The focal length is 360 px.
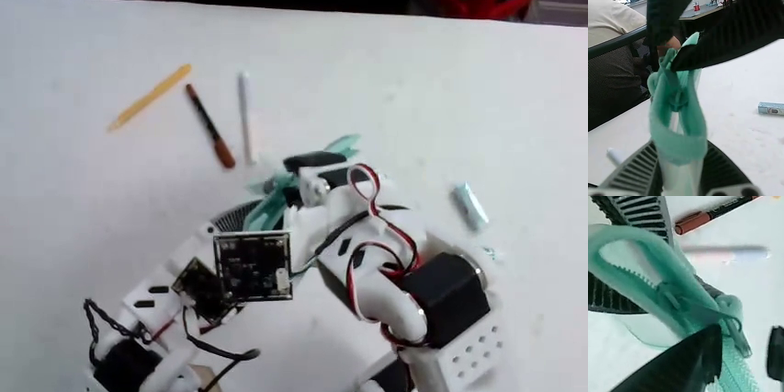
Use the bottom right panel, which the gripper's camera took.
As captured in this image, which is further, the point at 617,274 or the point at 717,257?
the point at 717,257

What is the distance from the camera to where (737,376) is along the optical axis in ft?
0.51

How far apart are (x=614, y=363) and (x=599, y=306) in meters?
0.18

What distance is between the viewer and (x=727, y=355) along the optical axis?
152mm

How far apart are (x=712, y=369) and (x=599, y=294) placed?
0.206 ft

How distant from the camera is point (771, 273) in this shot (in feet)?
1.45

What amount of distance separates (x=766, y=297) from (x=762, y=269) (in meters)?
0.04

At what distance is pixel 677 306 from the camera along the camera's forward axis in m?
0.15

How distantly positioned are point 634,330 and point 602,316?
3.3 centimetres

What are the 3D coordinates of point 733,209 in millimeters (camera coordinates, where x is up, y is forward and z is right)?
(93, 386, 52)

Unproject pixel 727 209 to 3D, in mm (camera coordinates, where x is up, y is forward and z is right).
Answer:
(91, 379, 44)

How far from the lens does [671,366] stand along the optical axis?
0.367 ft

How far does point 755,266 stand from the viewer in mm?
424

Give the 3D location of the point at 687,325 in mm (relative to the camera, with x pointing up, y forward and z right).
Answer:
(-14, 155, 1)

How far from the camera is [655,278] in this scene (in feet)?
0.50

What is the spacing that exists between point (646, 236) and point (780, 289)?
340mm

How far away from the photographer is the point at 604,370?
32.8cm

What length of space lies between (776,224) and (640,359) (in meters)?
0.23

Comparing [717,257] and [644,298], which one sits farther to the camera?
[717,257]

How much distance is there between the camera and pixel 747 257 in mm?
413
